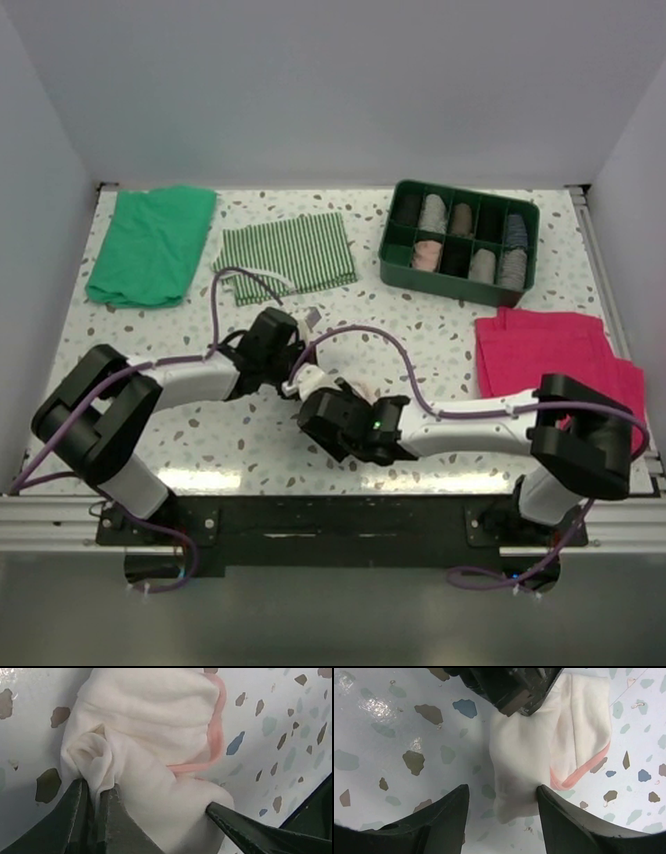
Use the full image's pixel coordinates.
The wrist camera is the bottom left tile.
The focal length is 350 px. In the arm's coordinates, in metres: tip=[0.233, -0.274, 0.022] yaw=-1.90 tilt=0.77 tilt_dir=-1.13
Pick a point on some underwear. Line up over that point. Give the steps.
Underwear: pixel (155, 719)
Where the gripper would land: (79, 776)
Offset right in the image ~ 0.026 m
Offset up in the image ~ 0.028 m
Image right, in the arm's axes = (cos(yaw), sin(yaw)) = (cos(-1.90), sin(-1.90)) = (-0.323, -0.946)
Image up, in the arm's axes = (-sin(yaw), cos(yaw)) = (0.946, -0.323)
Move = offset right * image right + offset up * image up = 0.026 * (-0.323, -0.946) + 0.028 * (0.946, -0.323) = (0.018, -0.034) m
Target = tip + move = (0.233, -0.274) + (0.018, -0.034) = (0.251, -0.308) m
Distance to move = sqrt(0.018**2 + (-0.034)**2) = 0.038 m
Lined up to begin with (within 0.02 m)? 0.038 >= 0.02, so no
